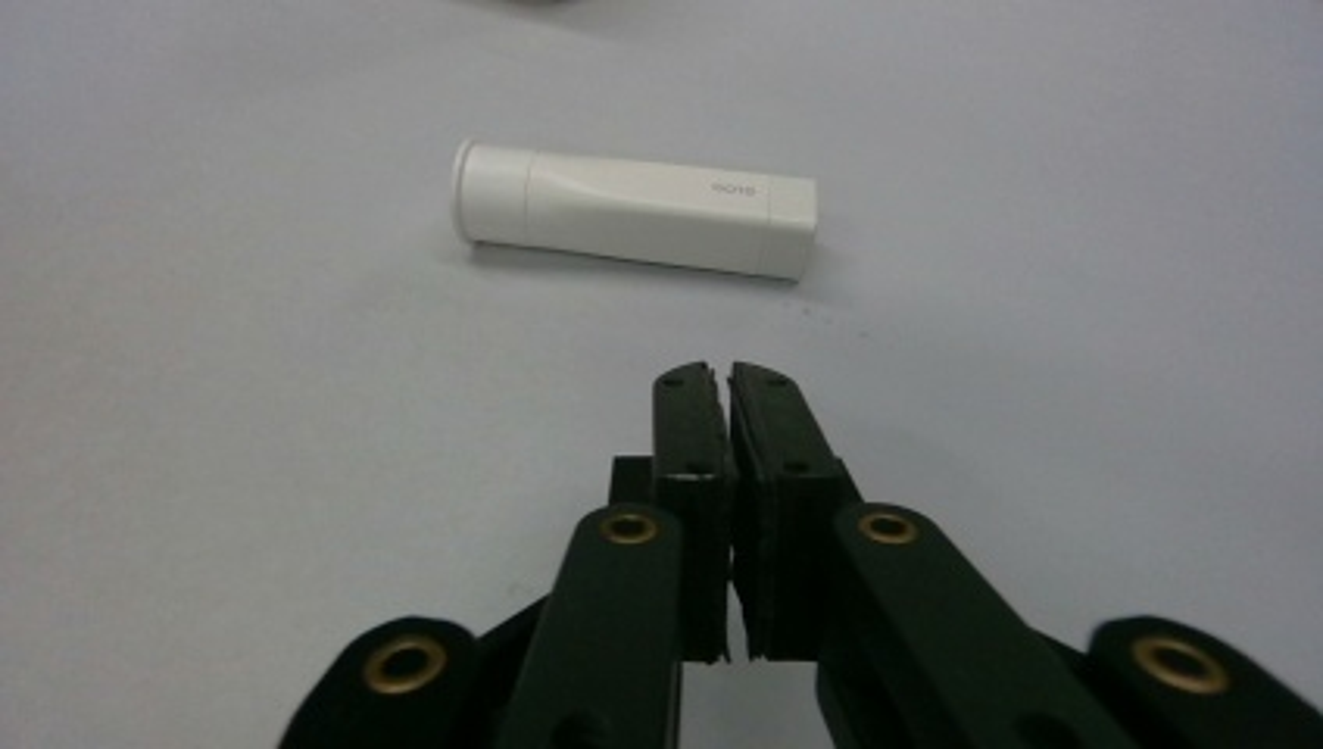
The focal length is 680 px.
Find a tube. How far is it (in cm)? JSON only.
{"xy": [634, 210], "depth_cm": 16.5}
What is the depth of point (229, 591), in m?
0.127
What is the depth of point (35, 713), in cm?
11.5
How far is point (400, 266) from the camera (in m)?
0.179
